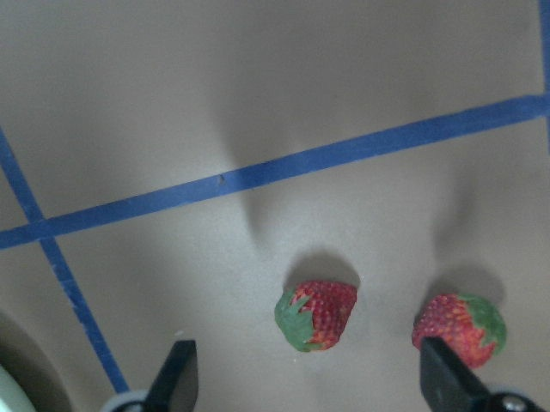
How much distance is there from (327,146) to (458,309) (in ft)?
0.283

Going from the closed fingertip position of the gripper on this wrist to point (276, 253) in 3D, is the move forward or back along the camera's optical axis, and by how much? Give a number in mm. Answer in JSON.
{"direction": "forward", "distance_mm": 27}

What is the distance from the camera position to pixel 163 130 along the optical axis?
174mm

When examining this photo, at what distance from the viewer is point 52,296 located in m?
0.215

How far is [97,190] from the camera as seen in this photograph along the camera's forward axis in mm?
188

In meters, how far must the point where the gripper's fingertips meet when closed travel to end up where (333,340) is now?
0.016

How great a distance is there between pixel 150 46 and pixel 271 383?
0.578ft

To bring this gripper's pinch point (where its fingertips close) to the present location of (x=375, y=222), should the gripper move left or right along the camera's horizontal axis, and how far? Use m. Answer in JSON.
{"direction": "right", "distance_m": 0.031}

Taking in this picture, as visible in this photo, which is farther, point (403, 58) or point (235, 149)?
point (235, 149)

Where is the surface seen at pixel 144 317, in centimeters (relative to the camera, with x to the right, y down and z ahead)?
(-7.0, 5.8, 21.1)

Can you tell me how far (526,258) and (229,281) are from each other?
135 mm

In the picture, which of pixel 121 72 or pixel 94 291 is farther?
pixel 94 291

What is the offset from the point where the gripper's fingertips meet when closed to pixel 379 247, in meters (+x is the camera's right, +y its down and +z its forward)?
(0.034, -0.040, 0.019)

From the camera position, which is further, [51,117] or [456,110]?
[51,117]

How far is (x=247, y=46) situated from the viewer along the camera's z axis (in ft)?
0.515

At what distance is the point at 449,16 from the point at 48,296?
23.1 centimetres

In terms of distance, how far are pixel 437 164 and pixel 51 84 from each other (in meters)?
0.168

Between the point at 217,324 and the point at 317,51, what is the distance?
14.0cm

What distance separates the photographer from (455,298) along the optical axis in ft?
0.554

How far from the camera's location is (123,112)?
6.82 inches

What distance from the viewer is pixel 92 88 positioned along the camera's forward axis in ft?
0.562

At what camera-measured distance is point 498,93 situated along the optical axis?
5.94 inches

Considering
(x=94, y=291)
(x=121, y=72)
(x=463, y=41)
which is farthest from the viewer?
(x=94, y=291)

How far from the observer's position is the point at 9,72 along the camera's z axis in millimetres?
174

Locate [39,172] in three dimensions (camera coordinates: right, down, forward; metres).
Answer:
(-0.113, -0.017, 0.189)

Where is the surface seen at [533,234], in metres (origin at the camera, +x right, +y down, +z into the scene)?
(0.109, 0.012, 0.168)

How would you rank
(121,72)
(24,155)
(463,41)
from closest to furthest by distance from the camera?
(463,41)
(121,72)
(24,155)
